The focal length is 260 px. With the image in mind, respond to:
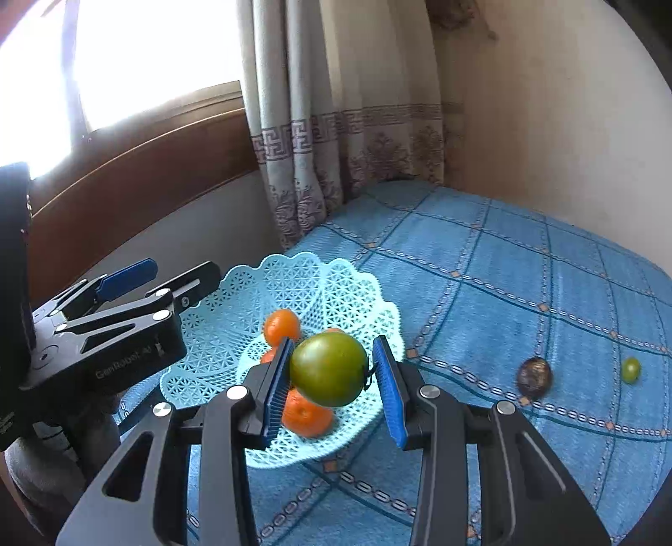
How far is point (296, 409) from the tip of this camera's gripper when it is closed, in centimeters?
6.8

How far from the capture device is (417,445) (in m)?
0.06

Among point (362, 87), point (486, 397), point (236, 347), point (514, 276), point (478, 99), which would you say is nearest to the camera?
point (486, 397)

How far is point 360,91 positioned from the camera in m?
0.43

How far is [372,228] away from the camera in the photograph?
39.4 cm

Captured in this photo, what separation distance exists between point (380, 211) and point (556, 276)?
0.31 meters

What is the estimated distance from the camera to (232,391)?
2.93 inches

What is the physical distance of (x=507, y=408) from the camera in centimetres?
6.0

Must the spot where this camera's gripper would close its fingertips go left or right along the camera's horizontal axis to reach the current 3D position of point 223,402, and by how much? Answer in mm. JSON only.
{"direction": "left", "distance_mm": 35}

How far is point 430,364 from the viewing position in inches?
8.52

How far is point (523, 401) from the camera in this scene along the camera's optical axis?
6.58 inches

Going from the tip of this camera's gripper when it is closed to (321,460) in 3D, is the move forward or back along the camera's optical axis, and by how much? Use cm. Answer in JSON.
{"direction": "forward", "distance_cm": 3.7}

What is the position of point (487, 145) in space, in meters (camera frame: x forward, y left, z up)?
(0.841, -0.643, 0.552)

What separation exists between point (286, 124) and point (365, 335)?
0.926 feet

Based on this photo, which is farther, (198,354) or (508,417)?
(198,354)

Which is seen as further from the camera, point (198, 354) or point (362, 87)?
point (362, 87)

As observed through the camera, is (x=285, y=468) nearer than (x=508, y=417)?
No

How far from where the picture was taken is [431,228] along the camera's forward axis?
0.38m

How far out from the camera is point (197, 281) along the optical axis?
5.04 inches

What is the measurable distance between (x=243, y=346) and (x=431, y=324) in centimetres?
19.9

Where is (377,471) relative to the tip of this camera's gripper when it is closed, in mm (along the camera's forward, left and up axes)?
(25, -32, -111)

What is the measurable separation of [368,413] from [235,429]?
11.3cm

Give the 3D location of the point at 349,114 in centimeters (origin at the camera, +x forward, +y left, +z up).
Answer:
(40.2, -2.8, 29.4)

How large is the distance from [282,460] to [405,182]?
1.830 ft

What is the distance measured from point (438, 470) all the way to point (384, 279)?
10.65 inches

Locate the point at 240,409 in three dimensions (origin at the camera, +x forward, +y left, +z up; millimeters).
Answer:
(69, 29, -41)

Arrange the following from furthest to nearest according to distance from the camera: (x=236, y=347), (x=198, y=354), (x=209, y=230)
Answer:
(x=209, y=230)
(x=236, y=347)
(x=198, y=354)
